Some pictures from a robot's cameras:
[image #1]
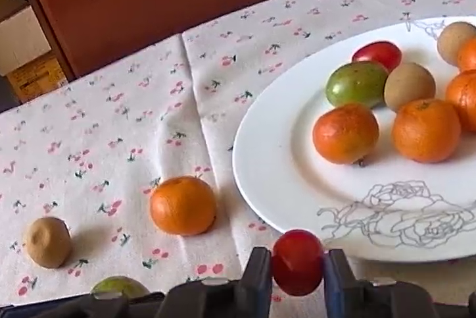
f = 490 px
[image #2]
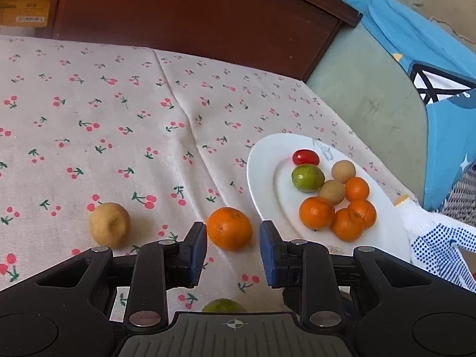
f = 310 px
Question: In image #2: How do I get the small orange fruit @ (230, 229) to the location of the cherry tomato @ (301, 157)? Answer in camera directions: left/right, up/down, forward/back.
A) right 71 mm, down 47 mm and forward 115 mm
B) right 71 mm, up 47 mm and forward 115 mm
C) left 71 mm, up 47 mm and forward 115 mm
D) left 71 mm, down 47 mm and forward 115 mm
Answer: B

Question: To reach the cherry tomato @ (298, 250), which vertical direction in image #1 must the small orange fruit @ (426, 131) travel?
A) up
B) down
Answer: B

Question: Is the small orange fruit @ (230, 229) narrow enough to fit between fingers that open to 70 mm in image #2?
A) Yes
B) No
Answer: A

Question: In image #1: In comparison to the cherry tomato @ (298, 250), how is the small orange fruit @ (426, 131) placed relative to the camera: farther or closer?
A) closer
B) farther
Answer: B

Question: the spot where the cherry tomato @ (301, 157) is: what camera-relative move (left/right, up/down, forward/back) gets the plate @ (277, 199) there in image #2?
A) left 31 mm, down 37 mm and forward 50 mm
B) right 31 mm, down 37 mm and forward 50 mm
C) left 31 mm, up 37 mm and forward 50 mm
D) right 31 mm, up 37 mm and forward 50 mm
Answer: D

